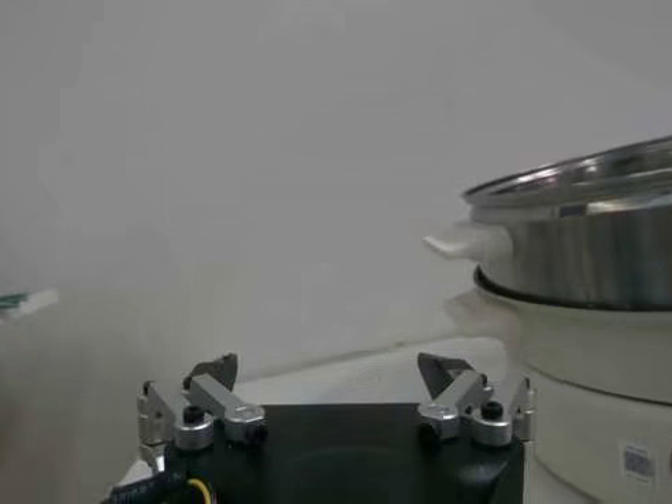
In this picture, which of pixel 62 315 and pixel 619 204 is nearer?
pixel 619 204

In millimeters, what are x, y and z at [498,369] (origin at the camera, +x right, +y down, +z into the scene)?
(192, 139, 545)

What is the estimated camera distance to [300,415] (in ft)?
0.574

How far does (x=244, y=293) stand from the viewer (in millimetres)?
684

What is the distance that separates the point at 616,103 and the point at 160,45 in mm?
635

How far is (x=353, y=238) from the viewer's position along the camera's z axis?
665mm

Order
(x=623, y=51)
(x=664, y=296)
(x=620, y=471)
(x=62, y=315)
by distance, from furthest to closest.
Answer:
(x=62, y=315), (x=623, y=51), (x=620, y=471), (x=664, y=296)

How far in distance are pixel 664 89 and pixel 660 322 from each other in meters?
0.522

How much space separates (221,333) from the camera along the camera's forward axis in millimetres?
695

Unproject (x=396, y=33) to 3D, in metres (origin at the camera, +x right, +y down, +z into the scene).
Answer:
(0.081, -0.297, 0.619)

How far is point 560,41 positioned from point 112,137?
0.642m

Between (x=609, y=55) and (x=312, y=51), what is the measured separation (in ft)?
1.289

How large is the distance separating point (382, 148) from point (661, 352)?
455 millimetres

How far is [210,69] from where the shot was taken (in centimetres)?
63.6

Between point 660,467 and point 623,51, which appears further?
point 623,51

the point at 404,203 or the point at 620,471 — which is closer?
the point at 620,471

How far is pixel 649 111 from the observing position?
2.050 ft

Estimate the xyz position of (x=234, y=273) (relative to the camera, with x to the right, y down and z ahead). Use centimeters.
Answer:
(-15.6, 3.2, 67.9)

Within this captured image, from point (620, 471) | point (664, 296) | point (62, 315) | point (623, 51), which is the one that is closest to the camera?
point (664, 296)

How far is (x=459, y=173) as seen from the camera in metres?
0.645

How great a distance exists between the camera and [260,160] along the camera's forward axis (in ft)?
2.142

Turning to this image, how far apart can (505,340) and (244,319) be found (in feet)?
1.468

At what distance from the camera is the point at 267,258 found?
67.4 centimetres
